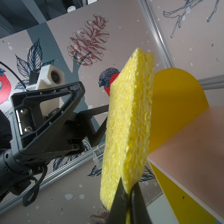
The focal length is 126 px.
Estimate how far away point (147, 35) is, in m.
0.653
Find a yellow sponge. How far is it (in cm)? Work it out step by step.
Position in the image: (128, 124)
Edges: (122, 183), (136, 48)
Size in the image = sqrt((136 - 122)**2 + (183 - 48)**2) = 136 px
Real size ~ 8.7 cm
Depth = focal length * real size / size in the image = 126 * 8.7 / 136 = 8.1 cm
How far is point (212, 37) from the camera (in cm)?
44.6
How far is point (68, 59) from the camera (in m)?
0.574
